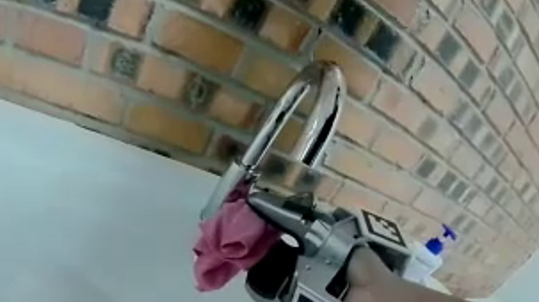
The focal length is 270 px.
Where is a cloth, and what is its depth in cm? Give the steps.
Pixel: (235, 235)
Edge pixels: (195, 276), (256, 215)
Apparent size = √((256 - 195)² + (276 - 215)²) = 86 px
True size ≈ 9.6 cm
Depth = focal length · true size / apparent size = 270 · 9.6 / 86 = 30.1 cm
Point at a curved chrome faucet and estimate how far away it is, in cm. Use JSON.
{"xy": [319, 75], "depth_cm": 21.5}
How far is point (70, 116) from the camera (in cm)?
34.0
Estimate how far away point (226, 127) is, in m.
0.384
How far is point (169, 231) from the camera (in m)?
0.341
